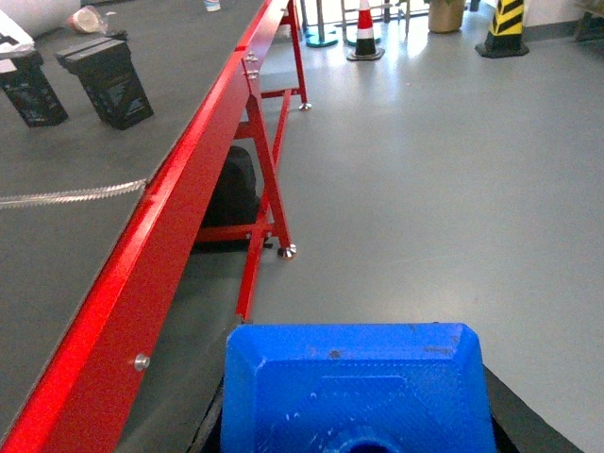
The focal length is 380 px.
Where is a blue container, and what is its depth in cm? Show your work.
Pixel: (378, 387)
Endpoints: (225, 388), (485, 388)
Size in the image = 485 − 225 = 260 px
Real size ≈ 4.4 cm
Distance = focal length × real size / size in the image = 380 × 4.4 / 260 = 6.4 cm
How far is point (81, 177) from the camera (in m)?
0.589
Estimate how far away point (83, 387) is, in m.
0.332
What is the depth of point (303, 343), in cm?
6.6
